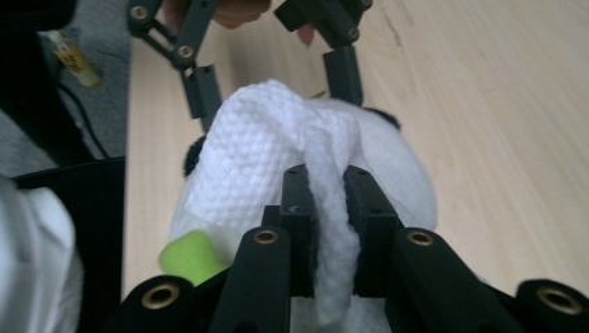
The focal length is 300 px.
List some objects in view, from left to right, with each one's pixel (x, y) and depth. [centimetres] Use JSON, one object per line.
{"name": "white cloth", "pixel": [40, 267], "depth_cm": 25.2}
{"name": "yellow bottle", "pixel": [68, 53], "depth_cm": 93.8}
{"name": "white cloth", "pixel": [263, 131], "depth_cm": 13.1}

